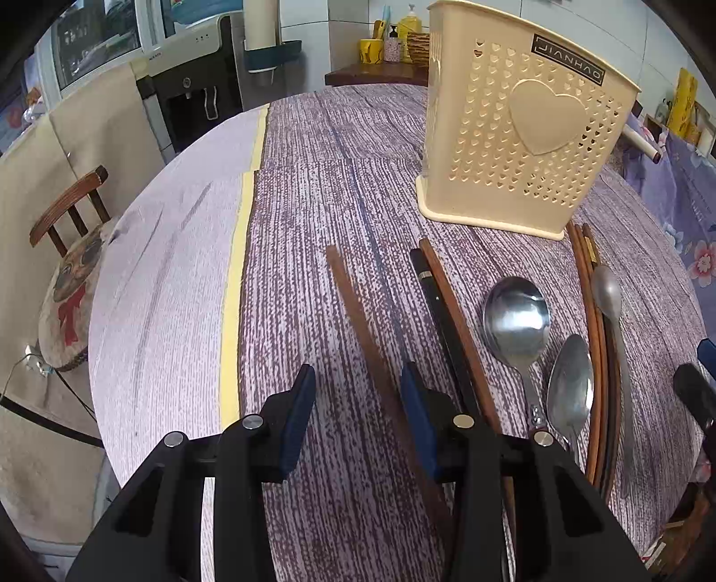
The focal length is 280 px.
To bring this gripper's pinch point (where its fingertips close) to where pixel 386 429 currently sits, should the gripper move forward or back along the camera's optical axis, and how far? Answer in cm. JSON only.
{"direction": "back", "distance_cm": 1.8}

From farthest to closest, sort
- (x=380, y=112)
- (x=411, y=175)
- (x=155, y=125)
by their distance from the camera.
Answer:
(x=155, y=125)
(x=380, y=112)
(x=411, y=175)

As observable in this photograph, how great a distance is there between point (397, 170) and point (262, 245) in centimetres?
13.6

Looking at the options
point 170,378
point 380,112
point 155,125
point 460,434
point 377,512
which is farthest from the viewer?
point 155,125

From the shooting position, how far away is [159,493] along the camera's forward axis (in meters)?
0.04

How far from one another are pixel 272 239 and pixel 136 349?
0.12 meters

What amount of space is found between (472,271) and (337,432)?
4.76 inches

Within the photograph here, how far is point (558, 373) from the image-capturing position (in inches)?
4.27

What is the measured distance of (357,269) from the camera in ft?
0.53

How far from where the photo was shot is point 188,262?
0.17m

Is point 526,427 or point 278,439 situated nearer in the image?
point 278,439

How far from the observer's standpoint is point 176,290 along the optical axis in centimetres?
15.4

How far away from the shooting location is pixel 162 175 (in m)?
0.25

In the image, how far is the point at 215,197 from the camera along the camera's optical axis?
203 millimetres

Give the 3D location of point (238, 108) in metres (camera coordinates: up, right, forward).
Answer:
(0.505, -0.315, 0.538)

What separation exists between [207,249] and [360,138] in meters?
0.20

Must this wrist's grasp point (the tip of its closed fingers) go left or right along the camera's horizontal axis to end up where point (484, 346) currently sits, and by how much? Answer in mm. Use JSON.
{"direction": "right", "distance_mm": 67}

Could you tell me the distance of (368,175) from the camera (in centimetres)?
21.8

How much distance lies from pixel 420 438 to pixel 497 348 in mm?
73

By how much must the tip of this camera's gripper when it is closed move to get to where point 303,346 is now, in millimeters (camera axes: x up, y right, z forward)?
(12, -27, 5)

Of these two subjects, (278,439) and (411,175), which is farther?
(411,175)

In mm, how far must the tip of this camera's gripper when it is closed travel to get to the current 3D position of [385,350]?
17

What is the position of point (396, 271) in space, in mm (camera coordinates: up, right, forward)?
(17, 22, 161)

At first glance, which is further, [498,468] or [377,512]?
[377,512]

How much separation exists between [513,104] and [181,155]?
385mm

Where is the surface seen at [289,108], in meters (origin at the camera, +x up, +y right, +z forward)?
(0.298, -0.107, 0.340)

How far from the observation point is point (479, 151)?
0.14 meters
